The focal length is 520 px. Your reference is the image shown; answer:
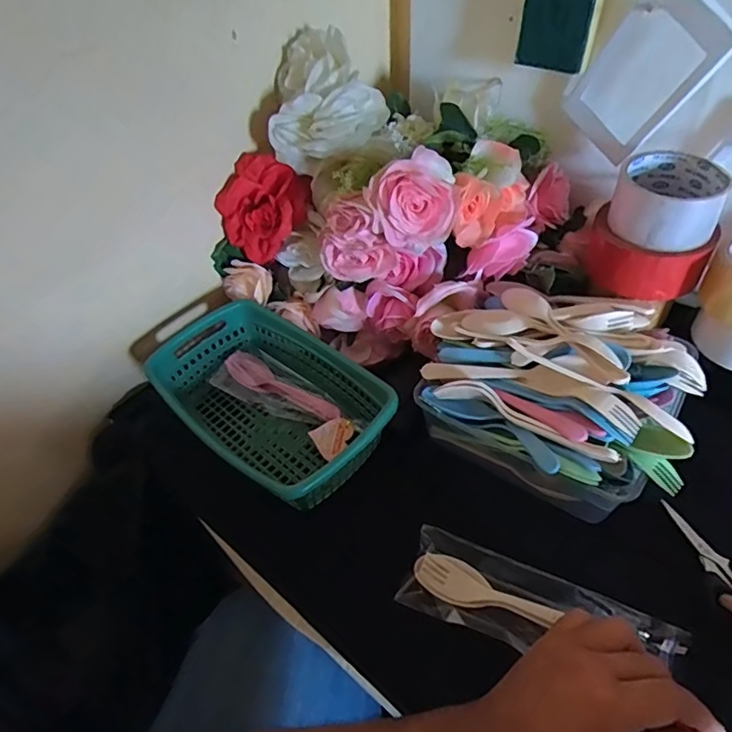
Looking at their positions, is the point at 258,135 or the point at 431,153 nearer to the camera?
the point at 431,153

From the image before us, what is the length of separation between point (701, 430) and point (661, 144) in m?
0.28

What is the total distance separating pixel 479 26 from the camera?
1.812 feet

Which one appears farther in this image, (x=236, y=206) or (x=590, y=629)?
(x=236, y=206)

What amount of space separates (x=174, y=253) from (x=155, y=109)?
0.819 feet

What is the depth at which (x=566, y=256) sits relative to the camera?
56.6 cm

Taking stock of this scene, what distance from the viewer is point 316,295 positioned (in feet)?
1.90

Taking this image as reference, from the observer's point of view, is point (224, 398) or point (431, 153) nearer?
point (431, 153)

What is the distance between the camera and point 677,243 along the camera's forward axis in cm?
46.1

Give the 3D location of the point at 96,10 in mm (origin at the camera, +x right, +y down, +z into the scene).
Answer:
(-158, -208, 307)

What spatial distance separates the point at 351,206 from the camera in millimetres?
471

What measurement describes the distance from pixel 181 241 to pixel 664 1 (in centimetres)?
57.0

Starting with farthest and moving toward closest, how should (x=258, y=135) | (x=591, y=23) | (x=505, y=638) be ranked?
(x=258, y=135) → (x=591, y=23) → (x=505, y=638)

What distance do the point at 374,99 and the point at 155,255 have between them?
33.6 cm

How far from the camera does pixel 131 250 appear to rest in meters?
0.61

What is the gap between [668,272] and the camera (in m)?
0.46

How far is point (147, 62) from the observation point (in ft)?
1.36

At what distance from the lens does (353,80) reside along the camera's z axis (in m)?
0.51

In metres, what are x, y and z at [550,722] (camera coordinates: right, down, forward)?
(0.107, 0.208, 0.305)

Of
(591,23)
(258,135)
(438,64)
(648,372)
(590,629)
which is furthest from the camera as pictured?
(438,64)

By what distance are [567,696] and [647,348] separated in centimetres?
27.2

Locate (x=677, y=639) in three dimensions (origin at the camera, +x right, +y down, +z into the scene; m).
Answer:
(0.223, 0.195, 0.375)

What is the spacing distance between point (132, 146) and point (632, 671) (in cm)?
55.9
